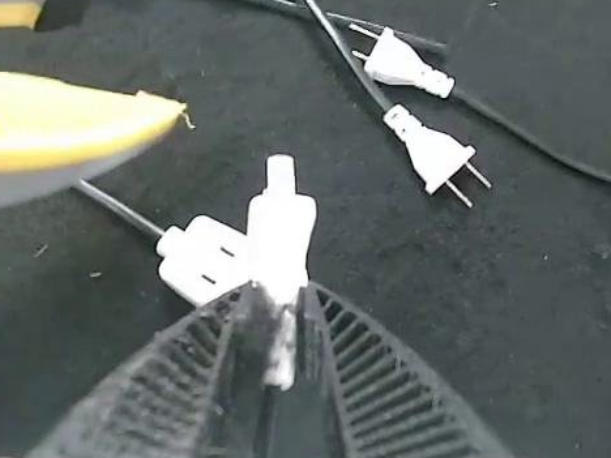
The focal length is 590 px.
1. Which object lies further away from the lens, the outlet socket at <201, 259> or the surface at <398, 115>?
surface at <398, 115>
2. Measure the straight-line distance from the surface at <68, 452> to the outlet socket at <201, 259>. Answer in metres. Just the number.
0.138
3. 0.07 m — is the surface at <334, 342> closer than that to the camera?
Nope
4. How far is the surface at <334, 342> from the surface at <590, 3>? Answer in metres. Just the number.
0.257
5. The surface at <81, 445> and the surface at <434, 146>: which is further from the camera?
surface at <434, 146>
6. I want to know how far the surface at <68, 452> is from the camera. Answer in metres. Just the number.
0.075
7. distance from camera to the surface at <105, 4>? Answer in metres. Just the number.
0.254
